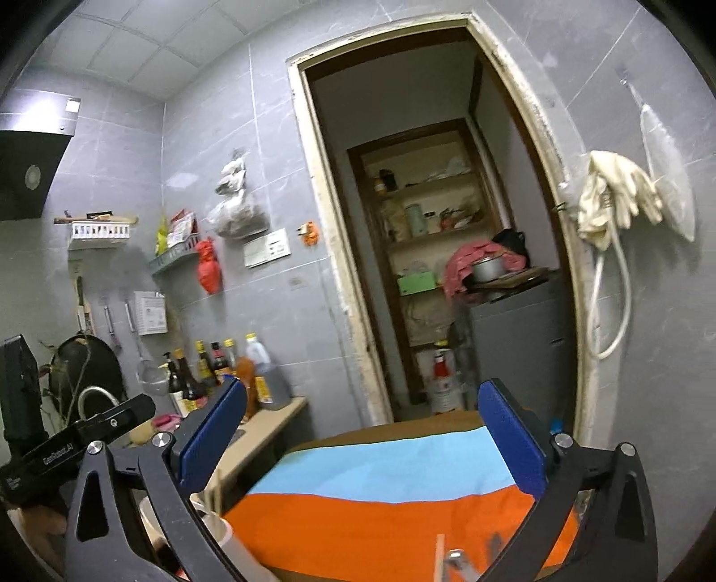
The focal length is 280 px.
> Depth of pixel (430, 184) from the viewer?
A) 187.6 centimetres B) 275.8 centimetres C) 405.3 centimetres D) 127.7 centimetres
A)
> distance camera pixel (249, 186)
A) 82.5 centimetres B) 371.2 centimetres C) 175.0 centimetres
A)
> Tell me if pixel (233, 513) is nearer to the camera than 80 centimetres.
A) No B) Yes
B)
